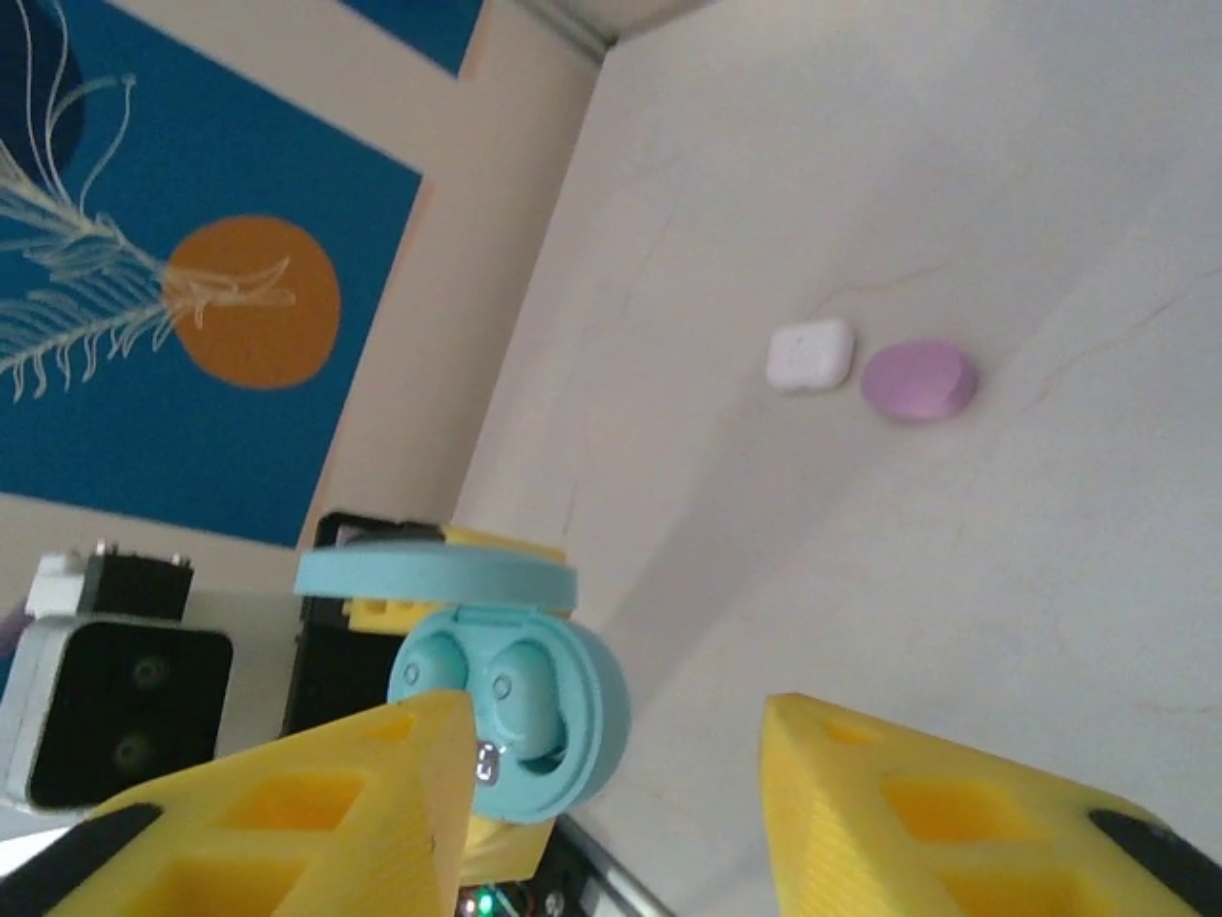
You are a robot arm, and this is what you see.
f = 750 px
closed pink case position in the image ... (919, 379)
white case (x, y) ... (810, 356)
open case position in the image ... (573, 736)
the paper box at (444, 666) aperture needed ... not in this picture
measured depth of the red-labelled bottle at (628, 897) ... not in this picture
